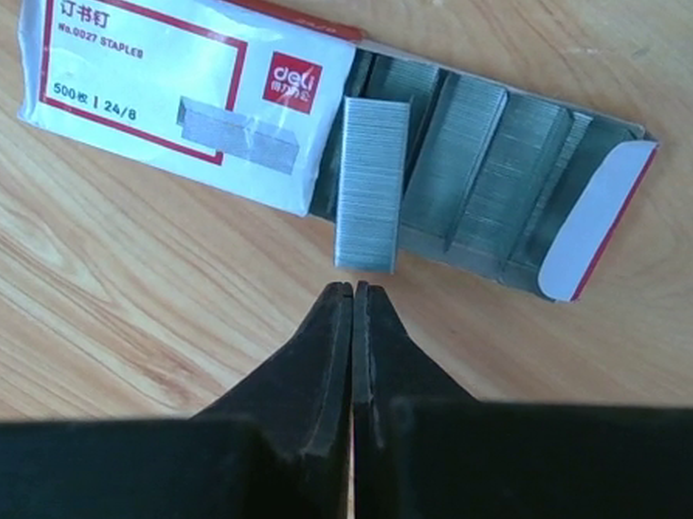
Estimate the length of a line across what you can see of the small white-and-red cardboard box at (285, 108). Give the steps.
Real size ≈ 12.6 cm
Opposite edges: (20, 20), (618, 218)
Size in the image = √((618 − 20)² + (218 − 20)²) = 630 px
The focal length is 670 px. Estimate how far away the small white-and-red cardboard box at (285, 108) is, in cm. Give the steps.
Depth = focal length × real size ÷ size in the image = 670 × 12.6 ÷ 630 = 13.4 cm
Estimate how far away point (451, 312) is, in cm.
15.8
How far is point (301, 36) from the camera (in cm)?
12.6
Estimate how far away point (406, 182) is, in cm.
13.8
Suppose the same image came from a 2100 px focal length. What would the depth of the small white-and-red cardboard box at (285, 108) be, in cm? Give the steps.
Depth = focal length × real size ÷ size in the image = 2100 × 12.6 ÷ 630 = 42.0 cm
